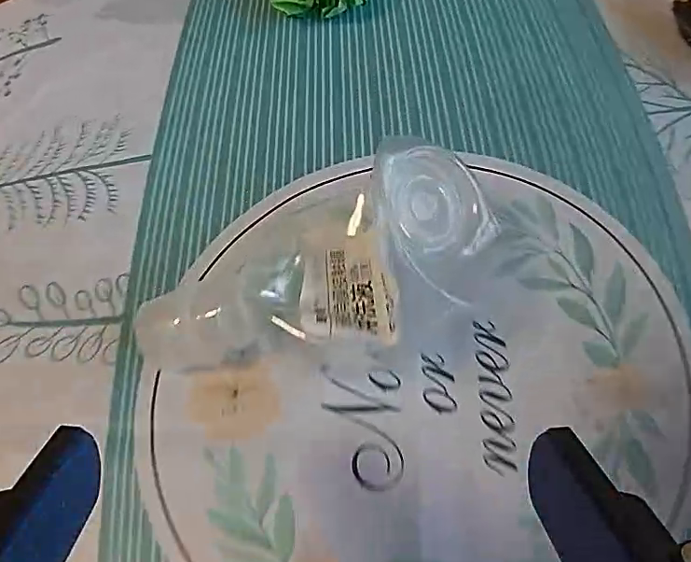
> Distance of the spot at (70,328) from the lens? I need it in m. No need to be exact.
About 0.21 m
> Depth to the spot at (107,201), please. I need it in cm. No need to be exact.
About 24 cm
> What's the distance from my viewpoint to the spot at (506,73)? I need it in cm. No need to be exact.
About 25 cm
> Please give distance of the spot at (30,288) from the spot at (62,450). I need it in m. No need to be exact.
About 0.16 m
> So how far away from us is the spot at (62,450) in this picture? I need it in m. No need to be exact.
About 0.10 m
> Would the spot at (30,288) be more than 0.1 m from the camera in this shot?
Yes
